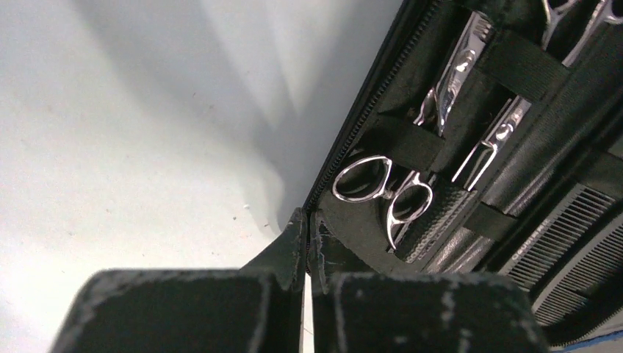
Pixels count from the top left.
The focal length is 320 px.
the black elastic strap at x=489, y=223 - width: 17 millimetres.
